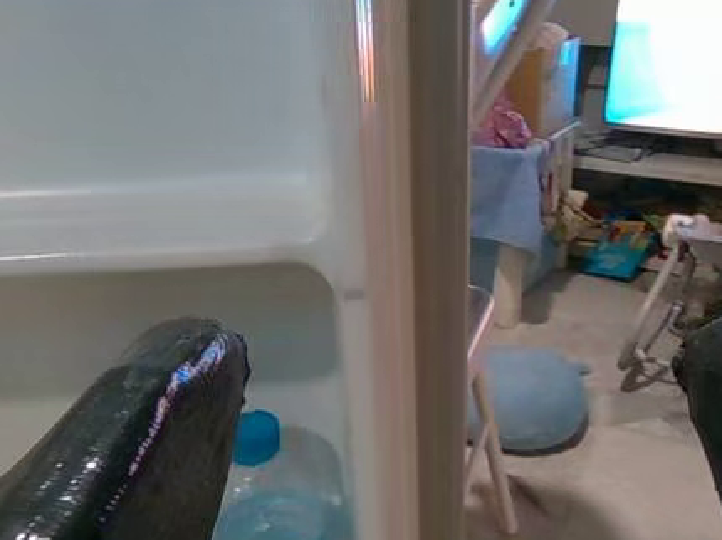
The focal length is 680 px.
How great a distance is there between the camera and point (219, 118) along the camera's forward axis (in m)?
0.305

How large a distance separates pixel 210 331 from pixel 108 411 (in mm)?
23

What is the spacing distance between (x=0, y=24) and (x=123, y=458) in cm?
29.1

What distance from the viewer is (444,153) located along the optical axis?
326 mm

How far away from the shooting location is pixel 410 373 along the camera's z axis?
0.359 metres

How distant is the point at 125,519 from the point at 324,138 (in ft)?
0.657

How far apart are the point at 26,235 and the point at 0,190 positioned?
4.7 centimetres

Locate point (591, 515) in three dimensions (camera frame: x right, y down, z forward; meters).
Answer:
(0.356, 0.380, 0.984)

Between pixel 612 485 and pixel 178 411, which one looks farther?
pixel 612 485

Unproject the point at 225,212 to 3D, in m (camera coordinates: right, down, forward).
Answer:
(-0.058, -0.024, 0.296)

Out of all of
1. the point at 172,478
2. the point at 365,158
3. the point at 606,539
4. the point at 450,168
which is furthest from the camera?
the point at 606,539

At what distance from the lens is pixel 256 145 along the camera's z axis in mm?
306

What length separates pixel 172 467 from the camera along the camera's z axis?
72mm

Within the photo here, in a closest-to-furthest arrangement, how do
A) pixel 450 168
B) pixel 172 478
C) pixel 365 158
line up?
pixel 172 478 → pixel 365 158 → pixel 450 168

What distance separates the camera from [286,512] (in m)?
0.354

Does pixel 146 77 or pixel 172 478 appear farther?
pixel 146 77

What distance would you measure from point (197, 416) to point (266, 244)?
200 millimetres

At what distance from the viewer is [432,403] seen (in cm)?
37.8

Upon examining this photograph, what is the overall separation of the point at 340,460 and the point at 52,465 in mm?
317

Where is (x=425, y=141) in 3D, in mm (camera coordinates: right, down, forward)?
(31, -60, 320)

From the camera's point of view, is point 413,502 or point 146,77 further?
point 413,502

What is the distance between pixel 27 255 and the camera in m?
0.269

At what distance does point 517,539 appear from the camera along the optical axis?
951 millimetres
